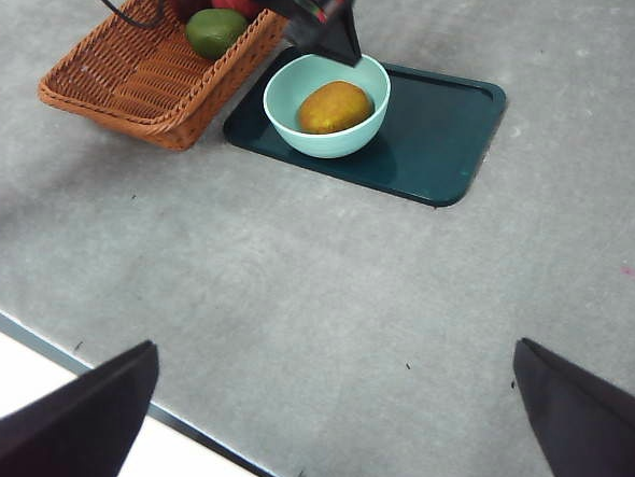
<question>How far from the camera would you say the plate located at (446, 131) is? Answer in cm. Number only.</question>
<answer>47.7</answer>
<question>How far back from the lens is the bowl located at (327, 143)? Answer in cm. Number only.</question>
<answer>43.4</answer>
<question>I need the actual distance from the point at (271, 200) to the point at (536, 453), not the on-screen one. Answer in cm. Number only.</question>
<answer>30.1</answer>
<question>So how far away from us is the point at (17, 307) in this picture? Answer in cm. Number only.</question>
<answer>44.8</answer>
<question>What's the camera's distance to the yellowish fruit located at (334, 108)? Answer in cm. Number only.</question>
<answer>45.9</answer>
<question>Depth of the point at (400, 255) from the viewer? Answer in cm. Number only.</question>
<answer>41.3</answer>
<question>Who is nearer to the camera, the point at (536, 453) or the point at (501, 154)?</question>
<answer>point at (536, 453)</answer>
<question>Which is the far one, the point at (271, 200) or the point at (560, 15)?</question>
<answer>point at (560, 15)</answer>
